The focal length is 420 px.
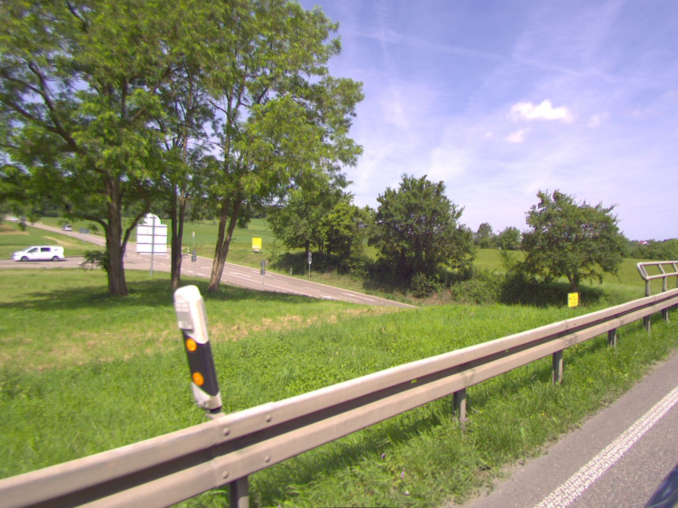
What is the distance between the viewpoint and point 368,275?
4916 centimetres

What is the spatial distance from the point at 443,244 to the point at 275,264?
29.2 metres

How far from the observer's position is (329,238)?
54.8 metres

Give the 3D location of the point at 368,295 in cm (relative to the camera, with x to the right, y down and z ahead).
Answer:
(321, 419, 4439)

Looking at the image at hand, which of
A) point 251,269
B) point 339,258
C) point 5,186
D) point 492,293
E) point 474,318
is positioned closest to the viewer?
point 474,318

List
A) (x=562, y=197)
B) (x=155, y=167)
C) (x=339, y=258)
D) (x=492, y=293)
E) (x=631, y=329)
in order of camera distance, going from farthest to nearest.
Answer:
(x=339, y=258), (x=492, y=293), (x=562, y=197), (x=155, y=167), (x=631, y=329)

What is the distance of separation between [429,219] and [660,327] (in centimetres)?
3205

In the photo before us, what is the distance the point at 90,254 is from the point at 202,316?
8.22 m

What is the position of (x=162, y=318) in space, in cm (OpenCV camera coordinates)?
(-508, 178, 1241)

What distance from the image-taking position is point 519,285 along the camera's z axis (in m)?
38.0

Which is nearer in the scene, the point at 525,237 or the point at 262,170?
the point at 262,170

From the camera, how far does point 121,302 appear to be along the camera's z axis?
17.0 meters

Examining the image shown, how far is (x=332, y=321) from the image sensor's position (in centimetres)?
1145

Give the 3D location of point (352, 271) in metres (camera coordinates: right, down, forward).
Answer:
(1.70, 2.00, 49.94)

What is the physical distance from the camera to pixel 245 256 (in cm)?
6955

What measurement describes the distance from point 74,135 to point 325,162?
9.51 meters

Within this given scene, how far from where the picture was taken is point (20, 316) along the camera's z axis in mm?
12885

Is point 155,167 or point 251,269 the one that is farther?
point 251,269

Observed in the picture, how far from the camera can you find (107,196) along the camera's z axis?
57.0 ft

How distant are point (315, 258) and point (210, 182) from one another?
1569 inches

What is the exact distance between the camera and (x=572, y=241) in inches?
1158

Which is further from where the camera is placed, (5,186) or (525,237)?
(525,237)

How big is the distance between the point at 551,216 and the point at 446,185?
1207 cm
